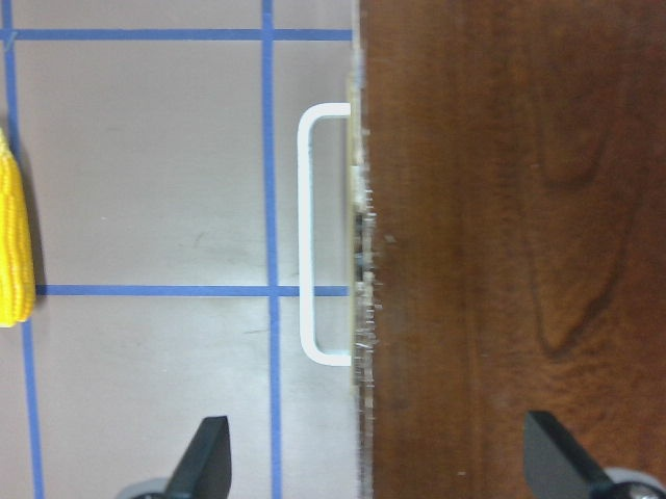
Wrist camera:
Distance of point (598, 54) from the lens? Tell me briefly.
The range from the camera to point (598, 54) is 24.3 cm.
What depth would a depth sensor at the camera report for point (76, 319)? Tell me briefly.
In camera coordinates, point (76, 319) has a depth of 47.1 cm.
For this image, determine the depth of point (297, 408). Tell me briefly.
Point (297, 408) appears at a camera distance of 48.0 cm.
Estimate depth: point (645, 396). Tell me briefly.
Point (645, 396) sits 26.3 cm from the camera.
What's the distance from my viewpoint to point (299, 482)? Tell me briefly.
Point (299, 482) sits 48.9 cm from the camera.
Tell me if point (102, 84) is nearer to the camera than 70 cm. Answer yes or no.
yes
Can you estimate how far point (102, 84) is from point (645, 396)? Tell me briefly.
The direct distance between point (645, 396) and point (102, 84) works out to 48.9 cm.
